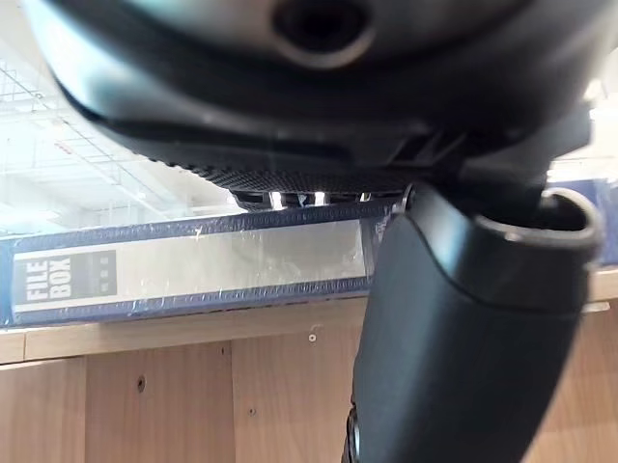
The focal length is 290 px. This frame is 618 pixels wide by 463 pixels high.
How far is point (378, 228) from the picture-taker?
0.11 m

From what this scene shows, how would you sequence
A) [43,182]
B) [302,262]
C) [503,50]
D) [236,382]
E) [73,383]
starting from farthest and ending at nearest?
[236,382] → [43,182] → [73,383] → [302,262] → [503,50]

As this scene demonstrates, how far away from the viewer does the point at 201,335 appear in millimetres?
162

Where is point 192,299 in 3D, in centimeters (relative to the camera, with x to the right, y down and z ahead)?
(-5.0, 2.1, 11.1)

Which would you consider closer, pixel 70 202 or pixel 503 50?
pixel 503 50

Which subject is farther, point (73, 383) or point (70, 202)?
point (70, 202)

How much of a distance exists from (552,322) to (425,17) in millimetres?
47

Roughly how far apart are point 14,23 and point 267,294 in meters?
0.25

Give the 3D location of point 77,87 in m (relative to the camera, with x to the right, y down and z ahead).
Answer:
(-0.038, -0.025, 0.044)

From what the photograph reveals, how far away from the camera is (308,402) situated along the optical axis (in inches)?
15.21

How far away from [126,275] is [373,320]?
0.329 feet

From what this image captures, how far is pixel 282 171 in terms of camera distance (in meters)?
0.06

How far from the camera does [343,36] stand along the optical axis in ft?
0.13

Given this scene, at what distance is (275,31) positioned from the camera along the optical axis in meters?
0.04

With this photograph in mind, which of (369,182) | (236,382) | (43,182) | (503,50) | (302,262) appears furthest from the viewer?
(236,382)

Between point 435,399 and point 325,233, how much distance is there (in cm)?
6.8

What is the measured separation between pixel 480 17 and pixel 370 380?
0.07m

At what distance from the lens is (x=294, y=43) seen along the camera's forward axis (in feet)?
0.13

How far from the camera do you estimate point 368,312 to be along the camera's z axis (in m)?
0.07

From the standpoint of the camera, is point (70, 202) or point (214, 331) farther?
point (70, 202)

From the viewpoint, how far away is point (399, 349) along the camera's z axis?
0.06m

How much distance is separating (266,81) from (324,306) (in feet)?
0.45

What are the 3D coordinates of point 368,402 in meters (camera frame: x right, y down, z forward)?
(0.010, 0.035, 0.064)
